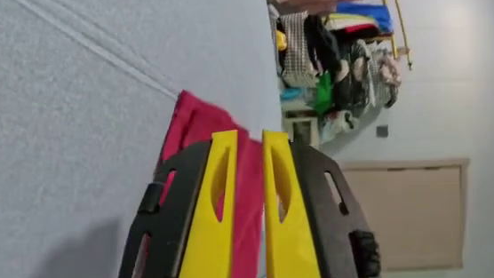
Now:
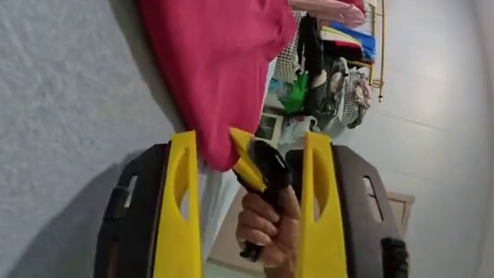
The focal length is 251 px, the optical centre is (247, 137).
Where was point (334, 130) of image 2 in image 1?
[369, 115]
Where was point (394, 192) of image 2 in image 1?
[444, 158]
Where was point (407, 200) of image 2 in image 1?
[462, 163]
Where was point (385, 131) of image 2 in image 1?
[425, 98]
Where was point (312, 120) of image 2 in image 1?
[346, 113]
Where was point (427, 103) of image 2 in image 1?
[460, 56]
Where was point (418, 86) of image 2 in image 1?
[445, 41]
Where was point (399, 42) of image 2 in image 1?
out of view
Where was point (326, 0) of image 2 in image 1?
out of view
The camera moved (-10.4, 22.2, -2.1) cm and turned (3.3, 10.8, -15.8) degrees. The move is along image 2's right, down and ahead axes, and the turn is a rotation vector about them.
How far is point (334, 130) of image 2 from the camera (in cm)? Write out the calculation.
In image 1: (369, 115)
Lens distortion: too large to triangulate
Depth by eye ≈ 217.2 cm
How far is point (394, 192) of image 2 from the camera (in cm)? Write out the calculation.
In image 1: (444, 158)
Lens distortion: too large to triangulate
Depth by eye ≈ 201.6 cm
